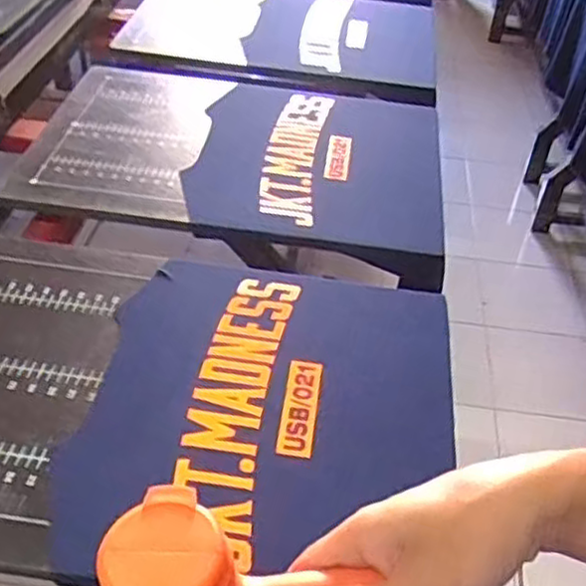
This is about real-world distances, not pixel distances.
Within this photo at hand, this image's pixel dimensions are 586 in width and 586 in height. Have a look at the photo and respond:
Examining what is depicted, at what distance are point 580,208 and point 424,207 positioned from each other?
169.6cm

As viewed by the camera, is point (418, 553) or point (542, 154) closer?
point (418, 553)

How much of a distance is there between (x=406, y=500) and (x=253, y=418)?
37.0cm

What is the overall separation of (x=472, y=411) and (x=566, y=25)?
1.198 m

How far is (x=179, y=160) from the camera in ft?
3.513

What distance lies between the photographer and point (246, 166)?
1060 millimetres

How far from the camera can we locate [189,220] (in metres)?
0.957

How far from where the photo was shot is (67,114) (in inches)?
45.36

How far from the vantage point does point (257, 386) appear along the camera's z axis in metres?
0.739

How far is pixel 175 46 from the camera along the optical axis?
1785 mm

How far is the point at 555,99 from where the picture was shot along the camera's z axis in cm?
253.2

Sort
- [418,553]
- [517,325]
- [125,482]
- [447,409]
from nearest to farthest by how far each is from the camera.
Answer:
[418,553], [125,482], [447,409], [517,325]

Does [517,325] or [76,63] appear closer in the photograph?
[76,63]

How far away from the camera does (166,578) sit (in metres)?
0.328

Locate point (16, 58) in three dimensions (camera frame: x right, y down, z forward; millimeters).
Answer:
(-550, -467, 1415)

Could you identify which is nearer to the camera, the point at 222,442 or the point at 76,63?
the point at 222,442

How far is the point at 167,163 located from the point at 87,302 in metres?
0.327

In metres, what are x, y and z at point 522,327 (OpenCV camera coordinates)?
(0.708, 0.107, 2.178)

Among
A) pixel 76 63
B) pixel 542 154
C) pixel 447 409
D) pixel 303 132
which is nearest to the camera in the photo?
pixel 447 409

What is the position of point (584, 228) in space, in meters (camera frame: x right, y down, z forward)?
(1.049, -0.233, 2.539)

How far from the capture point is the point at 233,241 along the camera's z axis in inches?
37.41

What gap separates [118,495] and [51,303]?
27.1 cm

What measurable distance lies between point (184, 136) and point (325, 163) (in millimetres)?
230
